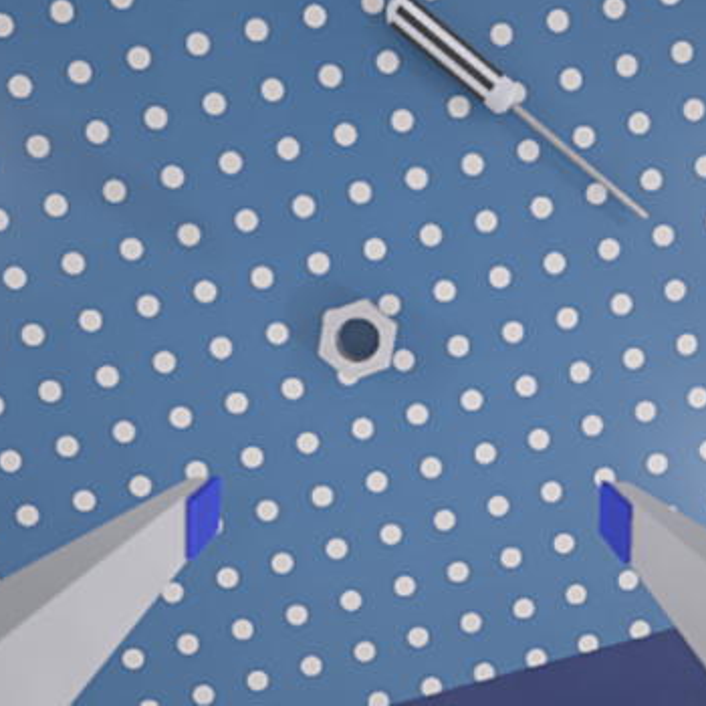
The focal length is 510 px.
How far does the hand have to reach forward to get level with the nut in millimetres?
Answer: 100 millimetres
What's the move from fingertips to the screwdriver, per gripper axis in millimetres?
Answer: 28 millimetres to the right / 152 millimetres up / 100 millimetres forward
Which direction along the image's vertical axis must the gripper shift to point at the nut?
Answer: up
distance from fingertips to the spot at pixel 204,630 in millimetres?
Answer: 192 millimetres
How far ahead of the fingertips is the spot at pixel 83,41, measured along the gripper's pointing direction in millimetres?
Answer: 111 millimetres
